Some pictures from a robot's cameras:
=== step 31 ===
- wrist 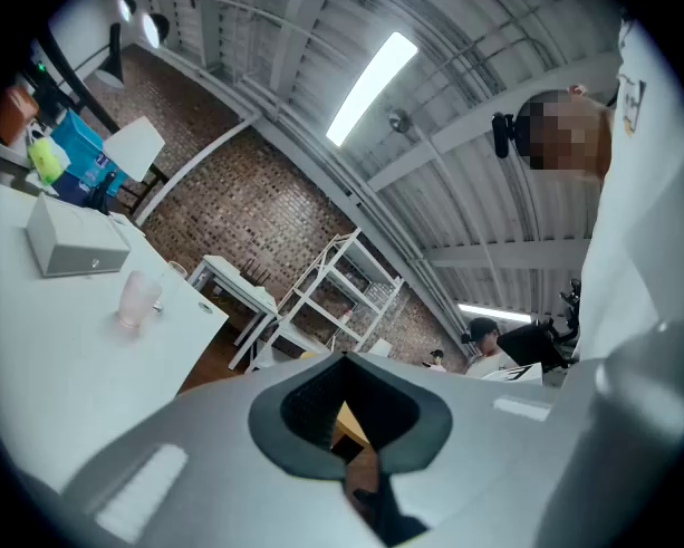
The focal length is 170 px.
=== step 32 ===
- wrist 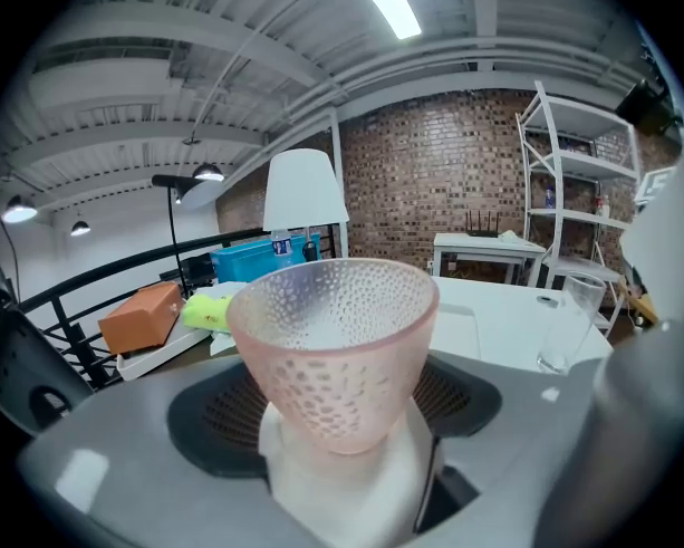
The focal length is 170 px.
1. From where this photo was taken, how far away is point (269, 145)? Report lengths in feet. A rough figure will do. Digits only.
9
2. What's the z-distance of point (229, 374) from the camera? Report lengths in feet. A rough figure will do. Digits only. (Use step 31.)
4
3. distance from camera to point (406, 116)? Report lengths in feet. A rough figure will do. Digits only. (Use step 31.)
3
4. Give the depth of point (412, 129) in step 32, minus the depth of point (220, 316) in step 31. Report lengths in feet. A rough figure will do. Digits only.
3
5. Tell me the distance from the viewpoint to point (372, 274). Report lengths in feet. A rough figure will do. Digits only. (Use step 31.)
8
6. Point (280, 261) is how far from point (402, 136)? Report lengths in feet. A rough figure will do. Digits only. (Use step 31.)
7
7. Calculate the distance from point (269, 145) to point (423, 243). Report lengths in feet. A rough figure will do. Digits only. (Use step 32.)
11
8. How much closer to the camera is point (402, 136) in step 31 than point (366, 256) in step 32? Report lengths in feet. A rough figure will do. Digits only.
3
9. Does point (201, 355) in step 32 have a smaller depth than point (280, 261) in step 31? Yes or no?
yes
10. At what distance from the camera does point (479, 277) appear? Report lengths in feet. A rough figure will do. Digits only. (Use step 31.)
8
